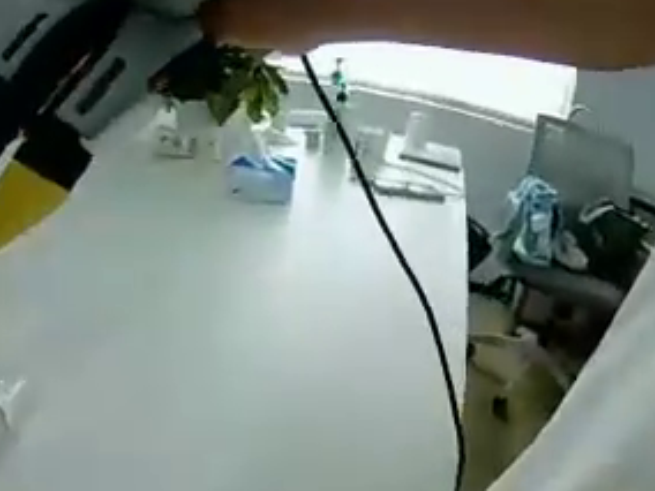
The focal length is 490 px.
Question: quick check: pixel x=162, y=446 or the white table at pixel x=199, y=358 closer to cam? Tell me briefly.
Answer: That would be pixel x=162, y=446.

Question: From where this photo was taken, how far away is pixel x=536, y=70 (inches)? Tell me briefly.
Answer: Roughly 84.2 in.

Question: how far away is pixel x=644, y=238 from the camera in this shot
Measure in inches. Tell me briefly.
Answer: Close to 57.1 in.

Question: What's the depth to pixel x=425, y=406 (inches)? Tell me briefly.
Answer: About 14.5 in from the camera.

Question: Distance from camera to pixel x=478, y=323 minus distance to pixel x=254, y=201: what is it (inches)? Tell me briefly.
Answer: 42.4 in more distance.

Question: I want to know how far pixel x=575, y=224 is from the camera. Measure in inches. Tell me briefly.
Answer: Close to 62.8 in.

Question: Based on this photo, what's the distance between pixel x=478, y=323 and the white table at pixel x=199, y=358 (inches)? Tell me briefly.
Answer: approx 65.2 in

